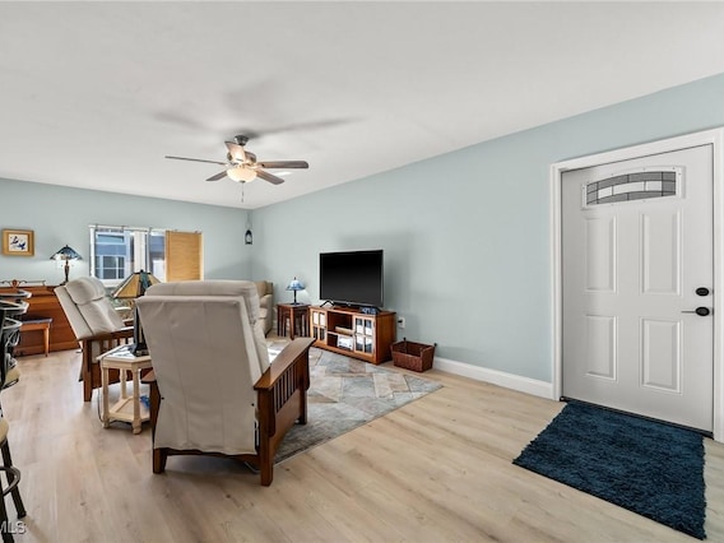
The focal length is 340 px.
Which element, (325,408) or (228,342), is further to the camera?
(325,408)

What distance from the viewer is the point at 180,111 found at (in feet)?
8.81

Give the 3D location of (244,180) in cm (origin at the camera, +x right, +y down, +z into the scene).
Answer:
(-113, -87, 322)

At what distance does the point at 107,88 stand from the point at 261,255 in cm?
471

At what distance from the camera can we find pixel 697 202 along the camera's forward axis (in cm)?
255

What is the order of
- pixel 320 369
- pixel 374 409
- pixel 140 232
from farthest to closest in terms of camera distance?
pixel 140 232
pixel 320 369
pixel 374 409

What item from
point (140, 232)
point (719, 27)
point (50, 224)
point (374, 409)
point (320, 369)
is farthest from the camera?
point (140, 232)

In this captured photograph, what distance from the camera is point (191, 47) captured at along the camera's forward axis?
1925 mm

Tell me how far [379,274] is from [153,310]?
288cm

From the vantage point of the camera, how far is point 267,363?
6.60ft

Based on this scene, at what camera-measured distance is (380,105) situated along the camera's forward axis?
2.74 m

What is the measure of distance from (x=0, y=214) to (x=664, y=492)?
7345 millimetres

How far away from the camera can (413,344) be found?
4205 millimetres

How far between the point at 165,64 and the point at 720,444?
4360 mm

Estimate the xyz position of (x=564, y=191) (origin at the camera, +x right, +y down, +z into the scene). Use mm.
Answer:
(1787, -708, 3149)

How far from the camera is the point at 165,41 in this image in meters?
1.86

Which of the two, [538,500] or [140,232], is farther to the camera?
[140,232]

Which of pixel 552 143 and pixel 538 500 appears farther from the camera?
pixel 552 143

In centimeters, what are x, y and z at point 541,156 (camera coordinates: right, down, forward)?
(163, -105, 322)

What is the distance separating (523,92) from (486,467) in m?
2.59

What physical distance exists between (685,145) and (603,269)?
3.31 ft

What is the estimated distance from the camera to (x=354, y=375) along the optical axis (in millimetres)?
3769

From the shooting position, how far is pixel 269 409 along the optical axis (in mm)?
1889
